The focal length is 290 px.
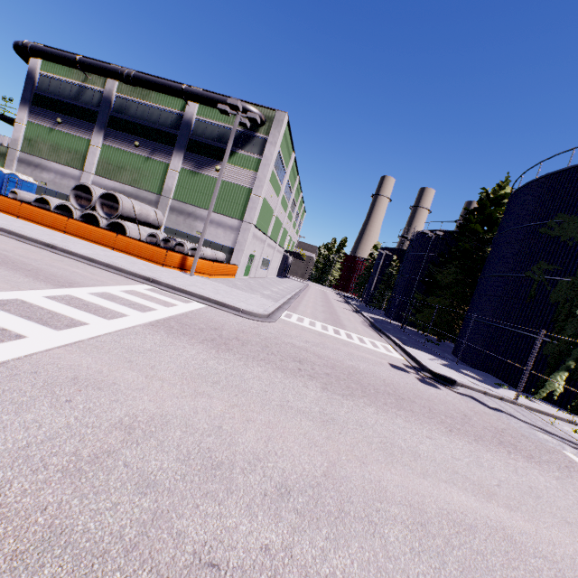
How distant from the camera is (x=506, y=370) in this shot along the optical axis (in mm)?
15680

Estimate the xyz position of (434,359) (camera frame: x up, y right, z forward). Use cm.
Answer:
(-378, 778, 1541)

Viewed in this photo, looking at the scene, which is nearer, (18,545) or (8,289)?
(18,545)

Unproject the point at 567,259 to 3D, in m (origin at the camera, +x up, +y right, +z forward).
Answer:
(1.46, 13.90, 14.41)

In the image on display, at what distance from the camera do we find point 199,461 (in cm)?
353

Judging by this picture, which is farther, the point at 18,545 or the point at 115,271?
the point at 115,271

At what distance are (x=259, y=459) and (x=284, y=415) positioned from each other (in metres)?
1.37

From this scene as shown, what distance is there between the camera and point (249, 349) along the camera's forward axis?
8.26 meters

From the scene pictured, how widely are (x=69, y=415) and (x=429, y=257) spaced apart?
37574 millimetres

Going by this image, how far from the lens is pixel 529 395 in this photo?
1399 centimetres

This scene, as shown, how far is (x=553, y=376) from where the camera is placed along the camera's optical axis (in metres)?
12.8

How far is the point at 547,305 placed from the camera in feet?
48.1

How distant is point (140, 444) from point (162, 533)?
1.18 meters

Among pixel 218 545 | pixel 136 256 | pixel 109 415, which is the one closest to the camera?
pixel 218 545

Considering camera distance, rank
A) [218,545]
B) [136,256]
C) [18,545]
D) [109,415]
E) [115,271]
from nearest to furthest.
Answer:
[18,545], [218,545], [109,415], [115,271], [136,256]

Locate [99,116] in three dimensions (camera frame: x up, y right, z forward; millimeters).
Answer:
(15897, -17482, 26703)

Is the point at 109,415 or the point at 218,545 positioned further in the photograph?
the point at 109,415

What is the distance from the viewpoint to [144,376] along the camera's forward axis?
508 cm

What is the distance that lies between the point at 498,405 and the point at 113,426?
487 inches

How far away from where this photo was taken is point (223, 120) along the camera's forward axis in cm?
2581

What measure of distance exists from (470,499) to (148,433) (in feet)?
16.3

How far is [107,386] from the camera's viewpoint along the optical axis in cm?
443

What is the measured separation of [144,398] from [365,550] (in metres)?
3.49
